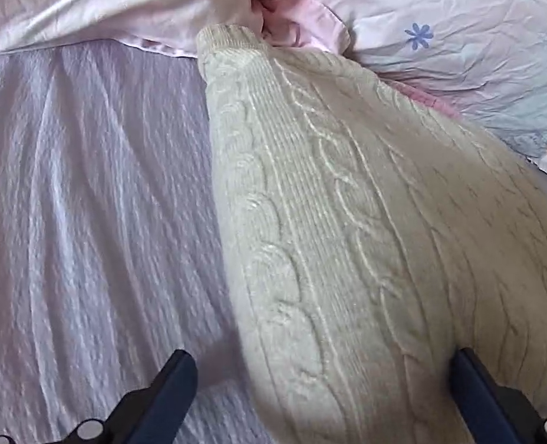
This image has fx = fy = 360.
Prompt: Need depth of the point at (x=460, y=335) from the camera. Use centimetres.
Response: 10.5

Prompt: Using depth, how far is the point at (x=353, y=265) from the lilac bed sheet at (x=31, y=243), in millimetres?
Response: 115

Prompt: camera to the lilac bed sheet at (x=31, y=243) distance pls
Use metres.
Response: 0.112

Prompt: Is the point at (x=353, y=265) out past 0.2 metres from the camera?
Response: No.

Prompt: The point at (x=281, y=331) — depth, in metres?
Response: 0.104

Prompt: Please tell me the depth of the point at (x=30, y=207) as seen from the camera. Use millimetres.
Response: 119

